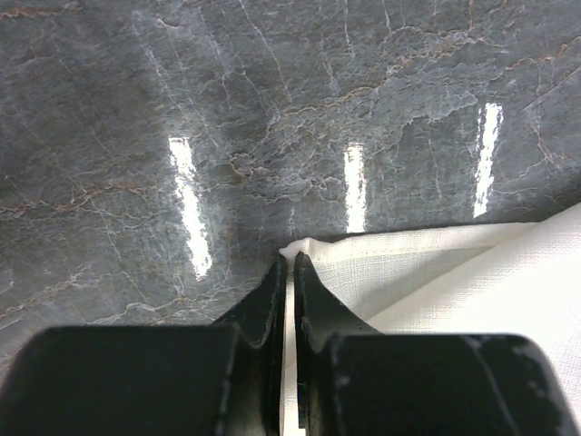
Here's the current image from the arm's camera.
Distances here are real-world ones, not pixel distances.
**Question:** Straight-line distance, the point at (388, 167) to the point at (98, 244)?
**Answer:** ~12.0 cm

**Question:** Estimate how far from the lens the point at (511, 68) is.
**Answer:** ~13.2 cm

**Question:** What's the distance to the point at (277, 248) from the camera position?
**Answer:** ~14.9 cm

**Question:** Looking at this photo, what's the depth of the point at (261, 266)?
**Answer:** ~15.2 cm

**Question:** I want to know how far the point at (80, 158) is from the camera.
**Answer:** ~12.9 cm

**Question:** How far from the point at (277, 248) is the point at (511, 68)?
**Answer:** ~11.3 cm

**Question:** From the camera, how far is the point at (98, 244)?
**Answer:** ~14.2 cm

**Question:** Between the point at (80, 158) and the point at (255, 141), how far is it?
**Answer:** ~6.4 cm

